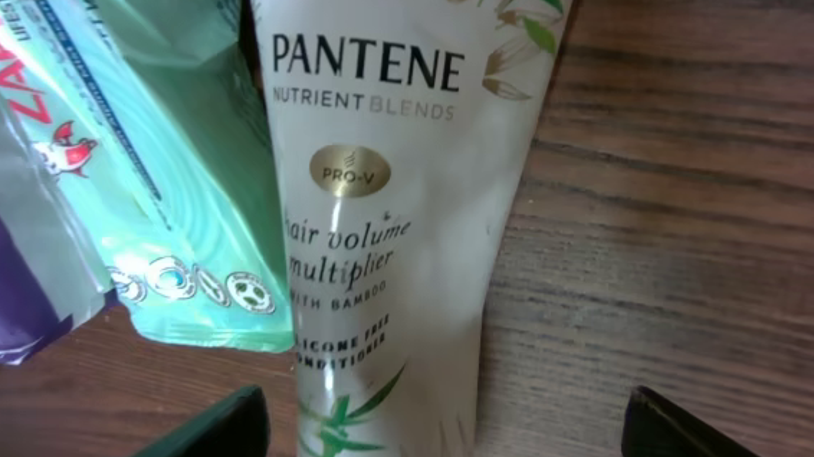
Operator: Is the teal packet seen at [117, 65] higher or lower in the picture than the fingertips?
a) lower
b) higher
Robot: b
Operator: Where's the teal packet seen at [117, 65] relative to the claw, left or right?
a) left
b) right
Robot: a
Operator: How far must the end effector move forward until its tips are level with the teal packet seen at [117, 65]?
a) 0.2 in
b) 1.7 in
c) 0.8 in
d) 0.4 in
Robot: c
